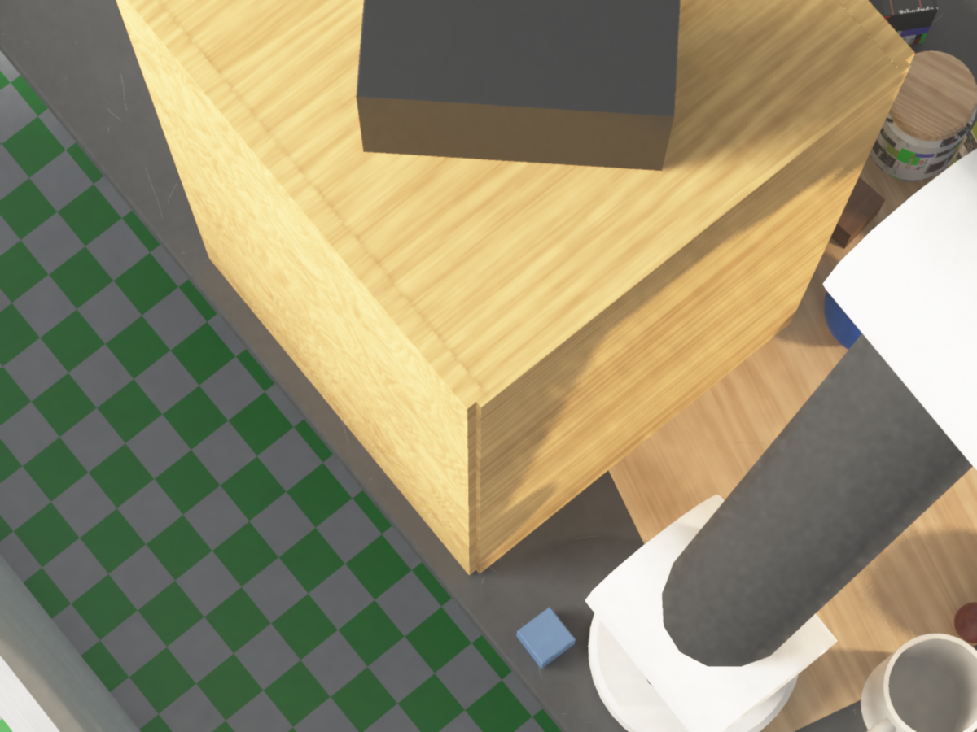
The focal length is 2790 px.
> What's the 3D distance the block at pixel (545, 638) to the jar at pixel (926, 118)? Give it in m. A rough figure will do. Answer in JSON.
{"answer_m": 0.4}
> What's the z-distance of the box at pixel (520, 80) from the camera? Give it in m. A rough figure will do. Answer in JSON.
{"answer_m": 1.3}
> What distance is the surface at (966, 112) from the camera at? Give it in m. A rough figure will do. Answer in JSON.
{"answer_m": 1.8}
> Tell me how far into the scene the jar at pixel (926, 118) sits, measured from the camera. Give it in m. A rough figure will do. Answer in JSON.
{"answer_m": 1.8}
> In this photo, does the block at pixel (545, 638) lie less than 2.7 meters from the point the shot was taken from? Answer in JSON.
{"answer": true}
